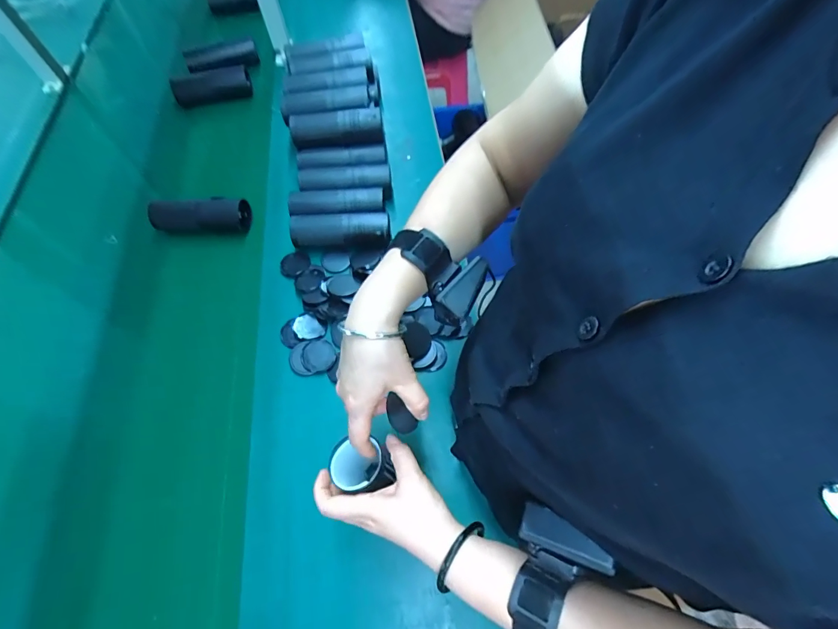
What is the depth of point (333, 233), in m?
0.654
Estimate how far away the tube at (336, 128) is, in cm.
72.5
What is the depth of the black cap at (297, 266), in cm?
67.3
